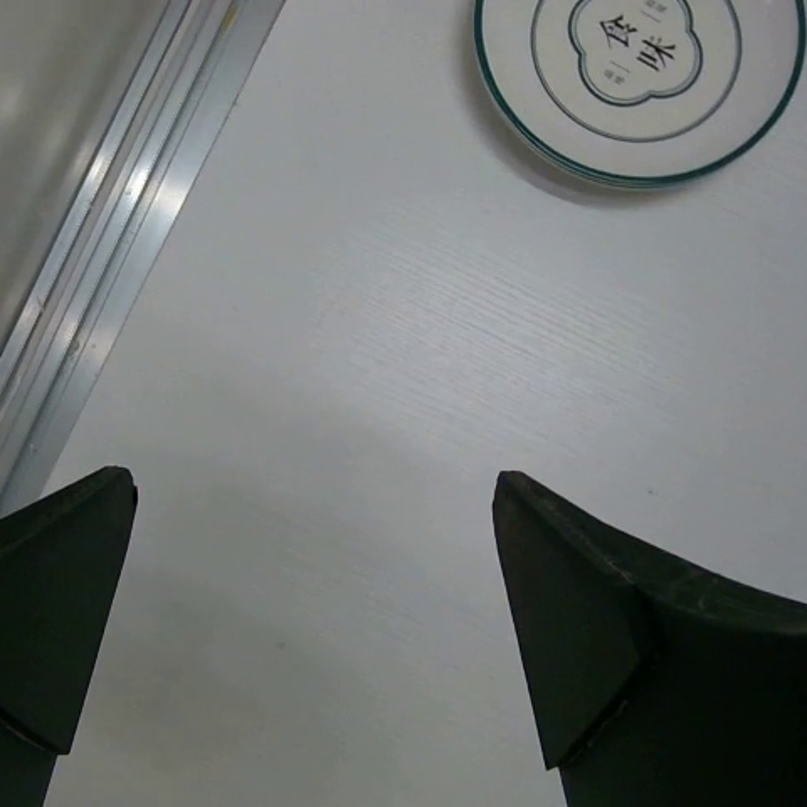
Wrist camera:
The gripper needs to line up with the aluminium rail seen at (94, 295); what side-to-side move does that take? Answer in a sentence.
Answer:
The lateral shift required before the jaws line up with the aluminium rail seen at (94, 295) is 0.132 m to the left.
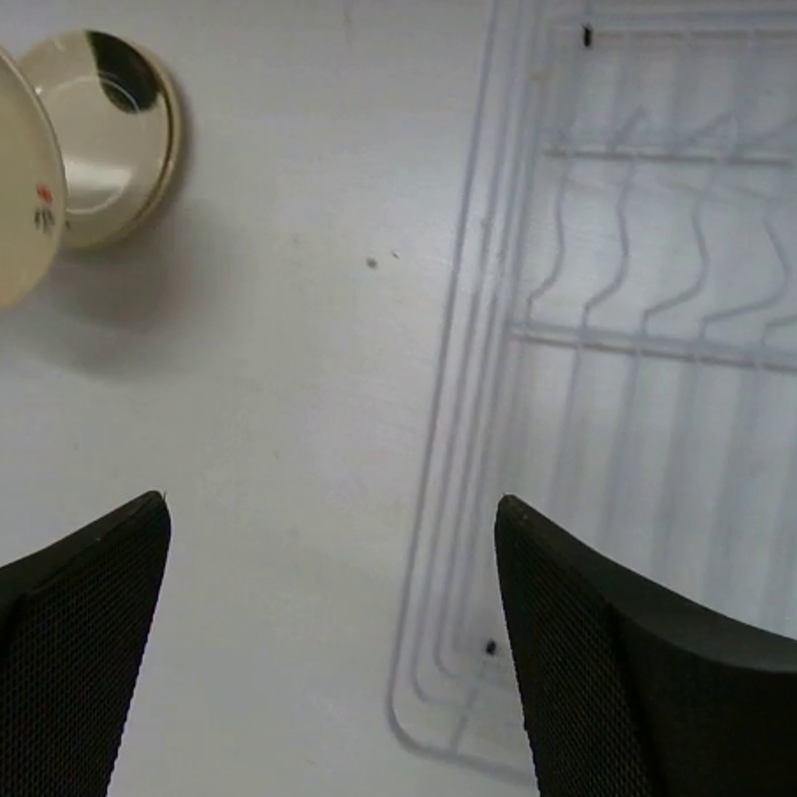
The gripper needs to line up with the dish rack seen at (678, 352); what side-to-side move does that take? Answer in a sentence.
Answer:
The lateral shift required before the jaws line up with the dish rack seen at (678, 352) is 0.182 m to the right.
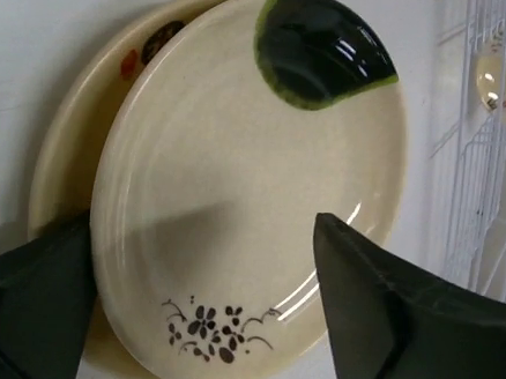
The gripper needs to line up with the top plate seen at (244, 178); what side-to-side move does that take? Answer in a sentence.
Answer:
The lateral shift required before the jaws line up with the top plate seen at (244, 178) is 0.013 m to the right.
